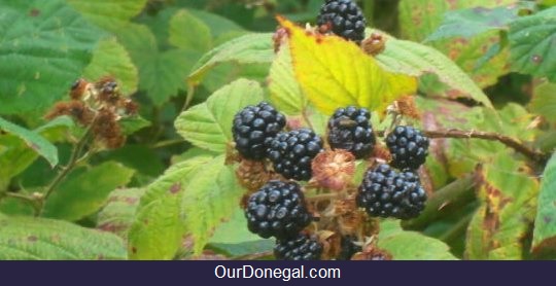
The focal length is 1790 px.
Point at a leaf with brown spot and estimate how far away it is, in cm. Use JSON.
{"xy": [501, 211], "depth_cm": 63.9}
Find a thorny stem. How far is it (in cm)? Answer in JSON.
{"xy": [488, 137], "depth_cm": 61.6}
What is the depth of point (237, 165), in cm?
56.4
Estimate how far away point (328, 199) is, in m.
0.544
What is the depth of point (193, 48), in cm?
84.2
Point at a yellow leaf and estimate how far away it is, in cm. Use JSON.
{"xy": [342, 72], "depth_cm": 55.7}
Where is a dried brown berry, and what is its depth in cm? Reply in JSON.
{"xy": [72, 111], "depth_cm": 65.7}
